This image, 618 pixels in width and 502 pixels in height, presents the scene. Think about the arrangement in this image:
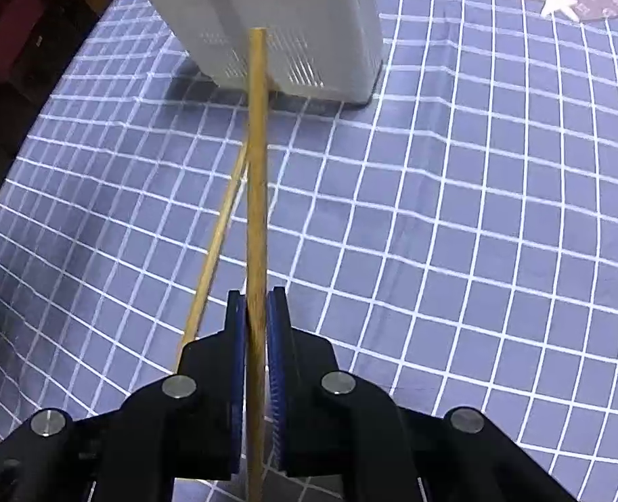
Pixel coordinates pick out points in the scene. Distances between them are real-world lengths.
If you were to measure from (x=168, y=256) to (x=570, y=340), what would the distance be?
259mm

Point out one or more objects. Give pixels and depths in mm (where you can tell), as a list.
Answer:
- checked tablecloth [455,199]: 237 mm
- pale bamboo chopstick [258,176]
- white star [556,1]: 257 mm

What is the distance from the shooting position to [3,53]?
95.4 cm

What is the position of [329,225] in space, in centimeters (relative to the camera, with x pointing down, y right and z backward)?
(-1.5, 1.3, -25.1)

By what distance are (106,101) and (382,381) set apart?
33.8 centimetres

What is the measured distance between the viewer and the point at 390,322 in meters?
0.226

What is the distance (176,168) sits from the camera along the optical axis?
0.964 ft

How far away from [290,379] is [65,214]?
308 mm

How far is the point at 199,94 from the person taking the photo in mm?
311

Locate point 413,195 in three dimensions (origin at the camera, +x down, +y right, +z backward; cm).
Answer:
(-3.2, 6.3, -24.4)

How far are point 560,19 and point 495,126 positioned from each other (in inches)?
5.19

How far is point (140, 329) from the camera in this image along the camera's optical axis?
0.856 ft

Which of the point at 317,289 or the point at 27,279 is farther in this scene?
the point at 27,279

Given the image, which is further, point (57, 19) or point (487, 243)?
point (57, 19)

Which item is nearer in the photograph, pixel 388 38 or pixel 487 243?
pixel 487 243

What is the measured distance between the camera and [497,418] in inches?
7.70

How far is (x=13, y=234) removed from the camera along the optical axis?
0.324 meters

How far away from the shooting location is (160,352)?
9.94 inches
